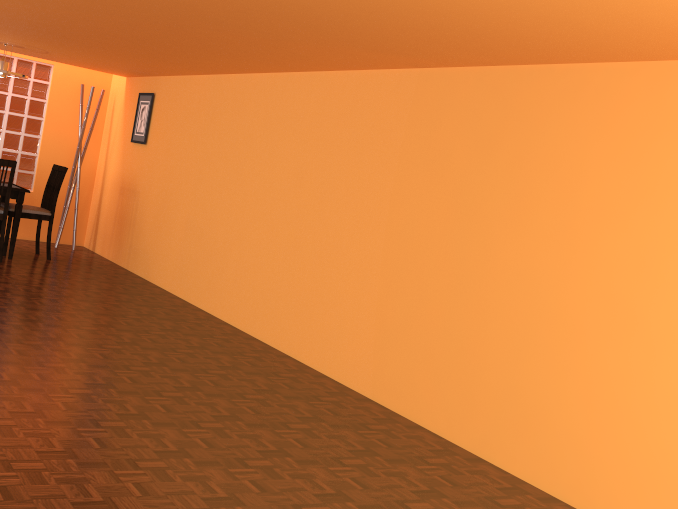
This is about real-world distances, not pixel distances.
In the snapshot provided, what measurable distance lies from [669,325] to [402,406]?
1.53 m

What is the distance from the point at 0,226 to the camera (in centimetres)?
752

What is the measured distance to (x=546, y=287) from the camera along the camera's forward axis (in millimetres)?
3701

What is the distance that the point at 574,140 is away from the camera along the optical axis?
365cm

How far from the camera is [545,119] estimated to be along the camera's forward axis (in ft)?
12.4

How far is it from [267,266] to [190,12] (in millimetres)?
2037

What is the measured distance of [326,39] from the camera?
4.13 metres

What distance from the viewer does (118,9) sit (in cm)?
426

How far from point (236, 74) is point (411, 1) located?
3464mm

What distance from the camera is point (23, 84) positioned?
27.0ft

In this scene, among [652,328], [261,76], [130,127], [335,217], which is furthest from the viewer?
[130,127]

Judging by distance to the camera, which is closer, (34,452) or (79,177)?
(34,452)

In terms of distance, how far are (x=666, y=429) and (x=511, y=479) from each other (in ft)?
2.39

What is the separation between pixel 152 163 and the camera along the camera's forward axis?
749 cm

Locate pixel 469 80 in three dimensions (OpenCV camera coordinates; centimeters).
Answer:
(62, -83, 422)

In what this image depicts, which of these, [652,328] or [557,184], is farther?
[557,184]

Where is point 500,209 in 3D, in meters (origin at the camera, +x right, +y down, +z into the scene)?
(0.71, -0.20, 3.96)

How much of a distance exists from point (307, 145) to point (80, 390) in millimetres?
2250

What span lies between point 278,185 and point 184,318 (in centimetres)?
110

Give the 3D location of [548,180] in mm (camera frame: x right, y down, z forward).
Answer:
(872, -311, 3746)

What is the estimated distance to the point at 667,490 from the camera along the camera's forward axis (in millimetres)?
3164

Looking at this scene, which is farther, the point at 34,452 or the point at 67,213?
the point at 67,213

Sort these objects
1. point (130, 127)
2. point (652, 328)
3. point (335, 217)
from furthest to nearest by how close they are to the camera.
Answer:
point (130, 127), point (335, 217), point (652, 328)
